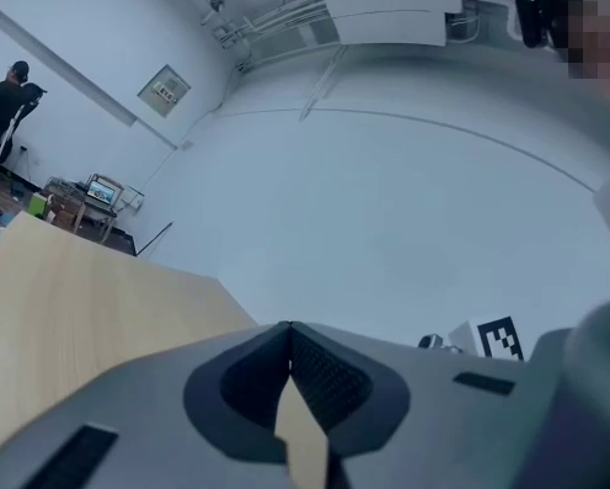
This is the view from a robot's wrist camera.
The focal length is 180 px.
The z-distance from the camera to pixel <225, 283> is 1009 mm.
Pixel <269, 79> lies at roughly 1688 mm from the camera.
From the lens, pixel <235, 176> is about 1293 mm away.
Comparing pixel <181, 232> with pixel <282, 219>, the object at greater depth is pixel <181, 232>.
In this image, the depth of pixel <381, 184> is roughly 840 mm.
